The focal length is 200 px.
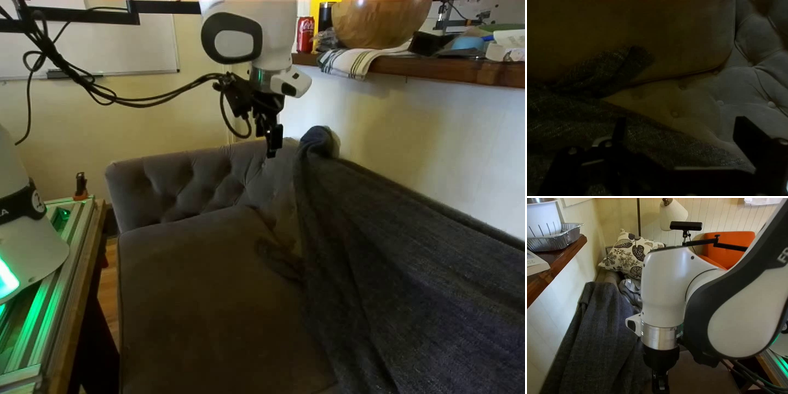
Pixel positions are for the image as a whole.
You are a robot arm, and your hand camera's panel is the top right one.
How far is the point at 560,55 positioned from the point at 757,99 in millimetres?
532

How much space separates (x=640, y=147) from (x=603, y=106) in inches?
6.05

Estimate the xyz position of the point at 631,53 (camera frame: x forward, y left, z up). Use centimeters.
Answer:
(52.8, 7.0, 11.9)

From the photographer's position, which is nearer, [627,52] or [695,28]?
[627,52]

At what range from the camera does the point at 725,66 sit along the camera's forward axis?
0.687 metres

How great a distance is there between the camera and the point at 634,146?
406 millimetres

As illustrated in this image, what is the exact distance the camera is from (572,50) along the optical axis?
474mm

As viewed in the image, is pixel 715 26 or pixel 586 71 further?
pixel 715 26

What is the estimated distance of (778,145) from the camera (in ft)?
0.387

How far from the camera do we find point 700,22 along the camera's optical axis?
572mm

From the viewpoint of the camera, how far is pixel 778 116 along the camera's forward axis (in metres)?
0.535

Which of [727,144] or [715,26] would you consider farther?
[715,26]

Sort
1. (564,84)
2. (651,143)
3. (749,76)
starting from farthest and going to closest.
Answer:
(749,76)
(564,84)
(651,143)

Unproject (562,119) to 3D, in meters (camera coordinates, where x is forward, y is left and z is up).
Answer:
(0.430, 0.211, -0.048)

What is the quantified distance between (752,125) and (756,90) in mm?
492

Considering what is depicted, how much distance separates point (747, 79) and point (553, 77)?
54.2cm

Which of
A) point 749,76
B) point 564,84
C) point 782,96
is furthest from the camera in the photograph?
point 749,76

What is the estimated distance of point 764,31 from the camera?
584 mm

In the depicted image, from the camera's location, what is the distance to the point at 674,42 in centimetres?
57.2

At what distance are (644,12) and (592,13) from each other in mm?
128

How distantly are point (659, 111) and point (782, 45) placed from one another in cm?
37.1

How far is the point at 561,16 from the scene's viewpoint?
0.436 meters

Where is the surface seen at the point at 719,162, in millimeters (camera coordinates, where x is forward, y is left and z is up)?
(414, -124, -131)
